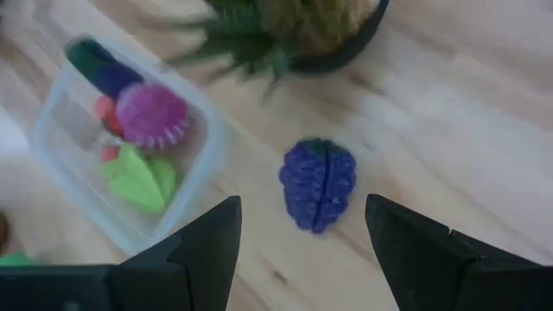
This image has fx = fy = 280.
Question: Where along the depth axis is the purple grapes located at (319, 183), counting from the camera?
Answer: The purple grapes located at (319, 183) sits about 16.5 centimeters away.

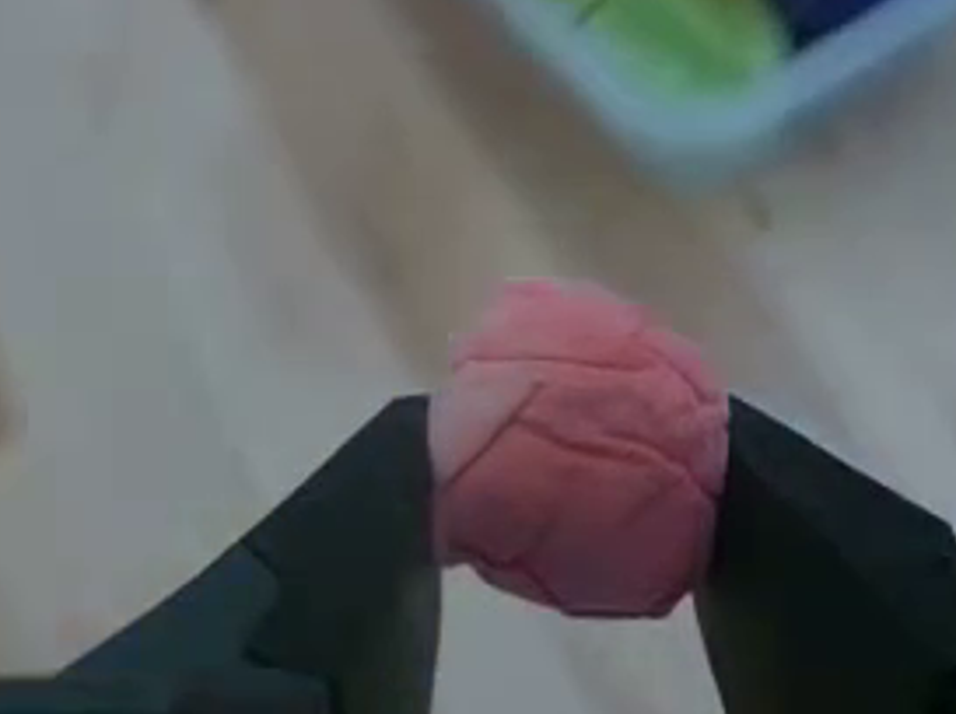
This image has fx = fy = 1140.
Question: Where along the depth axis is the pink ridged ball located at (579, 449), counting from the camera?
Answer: The pink ridged ball located at (579, 449) sits about 9.0 centimeters away.

